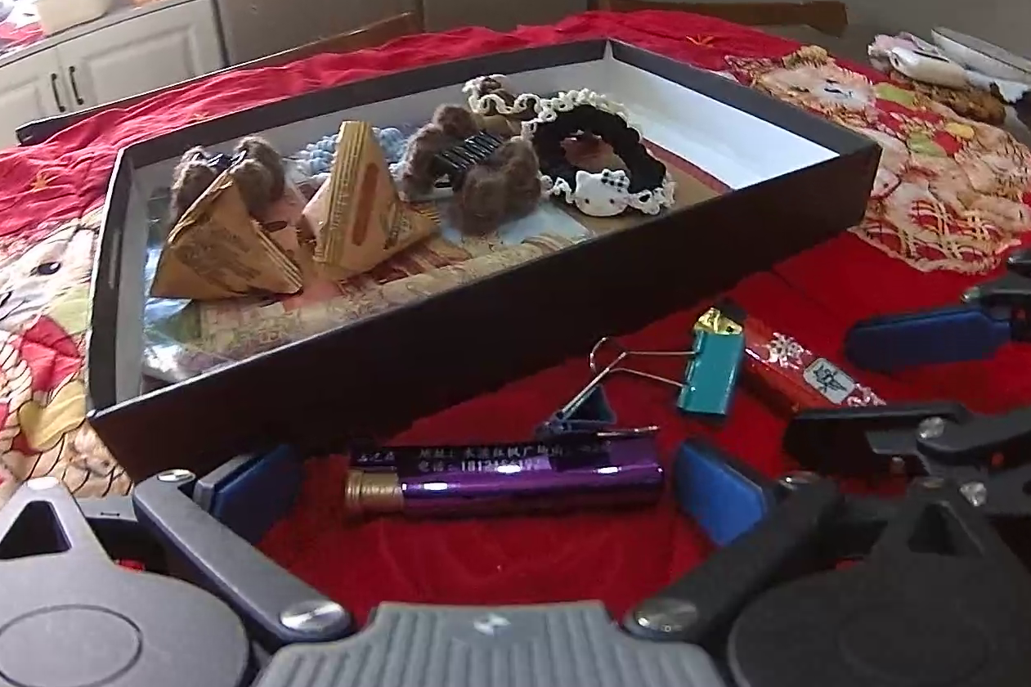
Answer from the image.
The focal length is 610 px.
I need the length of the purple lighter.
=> 80 mm
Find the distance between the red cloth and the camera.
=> 136 mm
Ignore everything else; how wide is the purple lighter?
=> 18 mm
